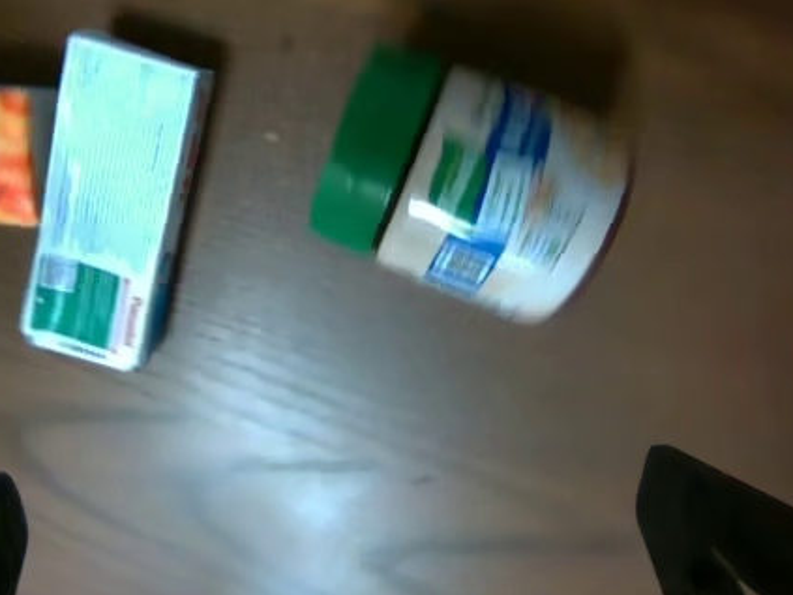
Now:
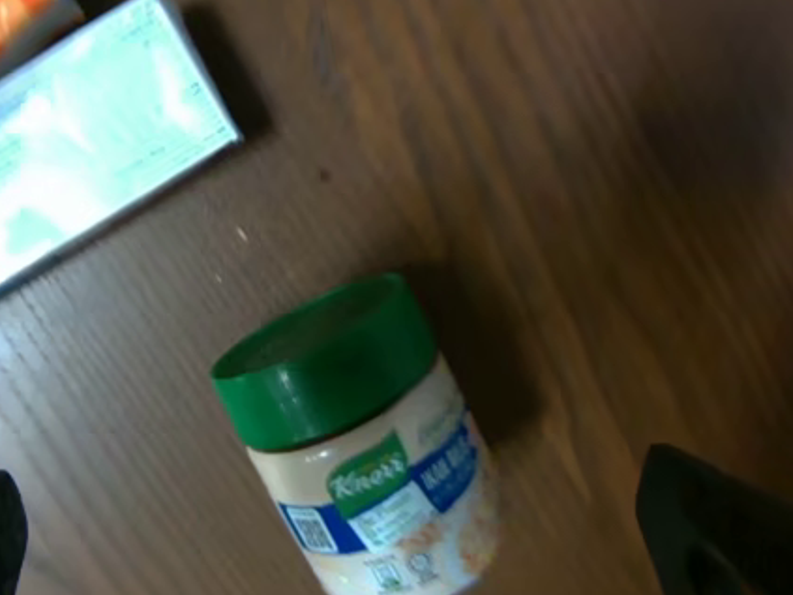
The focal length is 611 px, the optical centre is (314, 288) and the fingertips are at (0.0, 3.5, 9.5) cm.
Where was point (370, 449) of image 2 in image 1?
[440, 160]
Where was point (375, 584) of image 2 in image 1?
[541, 266]
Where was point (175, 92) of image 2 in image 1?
[138, 82]
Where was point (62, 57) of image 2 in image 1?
[62, 126]
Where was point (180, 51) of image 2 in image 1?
[121, 54]
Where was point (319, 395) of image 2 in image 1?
[371, 161]
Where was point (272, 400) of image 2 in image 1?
[352, 202]
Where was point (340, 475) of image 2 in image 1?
[437, 198]
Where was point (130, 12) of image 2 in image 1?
[71, 60]
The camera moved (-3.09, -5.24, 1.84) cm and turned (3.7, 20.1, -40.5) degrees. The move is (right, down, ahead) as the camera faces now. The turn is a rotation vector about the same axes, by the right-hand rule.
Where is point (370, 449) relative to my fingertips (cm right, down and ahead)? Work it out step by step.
In image 1: (440, 160)
Lens distortion: small
With the camera's turn undone = (440, 160) rotated by (-3.7, -20.1, 40.5) degrees = (278, 237)
Disparity in y = 237 - 449 = -212 px
Pixels from centre = 237 - 288 = -51 px
Depth = (focal length · move down - pixels from centre · move ahead) / disparity = (611 · (-5.24) - (-51) · 1.84) / (-212) = (-3201.64 - (-93.84)) / (-212) = -3107.8 / (-212) = 14.7 cm
Right of the camera = (x - centre x) · depth / focal length = (370 - 314) · 14.7 / 611 = 1.3 cm
Down from the camera = (y - centre y) · depth / focal length = (449 - 288) · 14.7 / 611 = 3.9 cm
Offset = (right, down, depth) - fingertips = (1.3, 3.9, 14.7) - (0.0, 3.5, 9.5) = (1.3, 0.4, 5.2) cm
If I closed now, would that point be between the fingertips? no
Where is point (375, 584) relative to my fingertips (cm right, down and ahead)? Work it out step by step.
In image 1: (541, 266)
Lens distortion: small
With the camera's turn undone = (541, 266) rotated by (-3.7, -20.1, 40.5) degrees = (283, 377)
Disparity in y = 377 - 584 = -207 px
Pixels from centre = 377 - 288 = 89 px
Depth = (focal length · move down - pixels from centre · move ahead) / disparity = (611 · (-5.24) - 89 · 1.84) / (-207) = (-3201.64 - 163.76) / (-207) = -3365.4 / (-207) = 16.3 cm
Right of the camera = (x - centre x) · depth / focal length = (375 - 314) · 16.3 / 611 = 1.6 cm
Down from the camera = (y - centre y) · depth / focal length = (584 - 288) · 16.3 / 611 = 7.9 cm
Offset = (right, down, depth) - fingertips = (1.6, 7.9, 16.3) - (0.0, 3.5, 9.5) = (1.6, 4.4, 6.8) cm
If I closed now, would that point be between the fingertips? no
